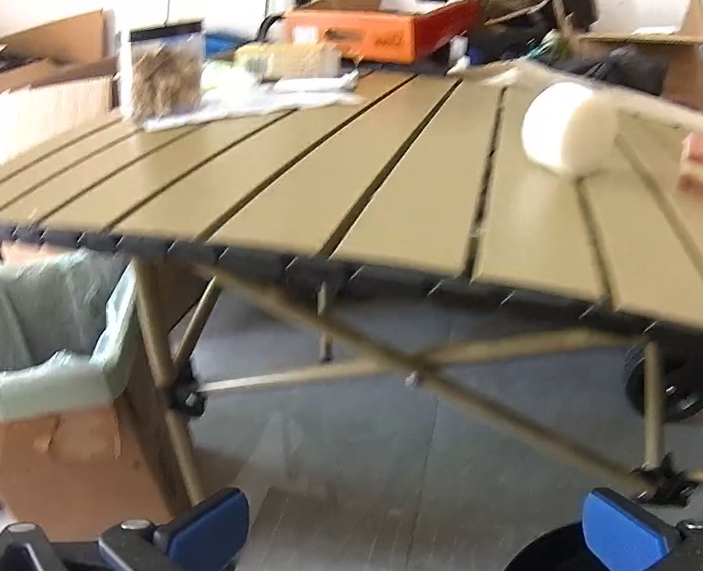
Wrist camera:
3D dist point (210,413) to point (262,262) ... 67 cm
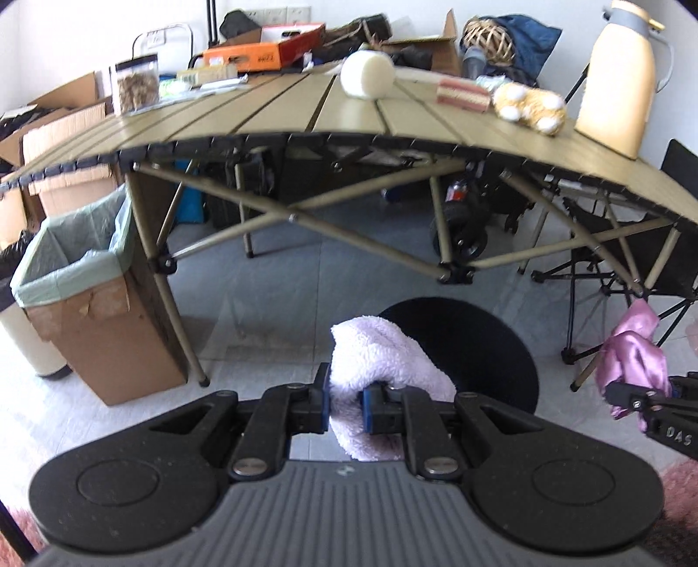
3D dist point (503,551) to point (72,307) ... 53 cm
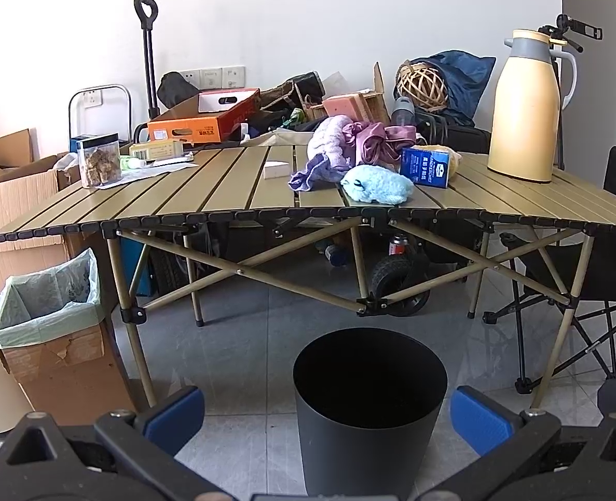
3D dist point (375,384) to point (255,125) ... 79 cm
